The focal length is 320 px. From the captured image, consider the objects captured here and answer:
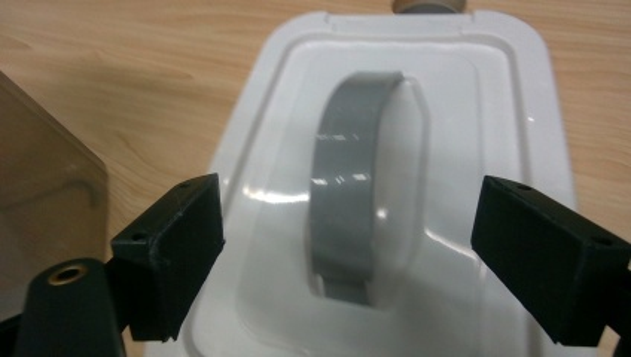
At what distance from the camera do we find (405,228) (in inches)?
6.00

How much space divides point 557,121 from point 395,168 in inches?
3.42

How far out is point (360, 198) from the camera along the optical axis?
0.118 meters

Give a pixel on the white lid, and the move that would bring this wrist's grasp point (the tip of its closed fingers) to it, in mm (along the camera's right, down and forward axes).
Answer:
(417, 185), offset (42, -3, 49)

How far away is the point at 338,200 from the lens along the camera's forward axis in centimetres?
12.1

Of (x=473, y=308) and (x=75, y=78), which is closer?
(x=473, y=308)

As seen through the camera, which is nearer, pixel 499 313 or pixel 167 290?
pixel 167 290

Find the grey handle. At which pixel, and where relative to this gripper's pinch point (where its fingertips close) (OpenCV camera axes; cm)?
[357,185], offset (0.7, -0.4, 0.7)

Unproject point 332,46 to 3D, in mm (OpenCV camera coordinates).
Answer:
(12, -90, 220)

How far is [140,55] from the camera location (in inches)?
9.85

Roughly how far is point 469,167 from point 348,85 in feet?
0.242

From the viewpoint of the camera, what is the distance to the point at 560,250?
6.3 centimetres

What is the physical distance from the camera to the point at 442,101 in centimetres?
18.3

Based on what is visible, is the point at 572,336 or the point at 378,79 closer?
the point at 572,336

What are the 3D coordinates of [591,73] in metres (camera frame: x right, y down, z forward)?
(0.152, -0.057, 0.176)

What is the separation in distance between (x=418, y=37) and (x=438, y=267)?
0.148m

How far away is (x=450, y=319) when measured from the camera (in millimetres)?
131

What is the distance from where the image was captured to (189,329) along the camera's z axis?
14.6cm
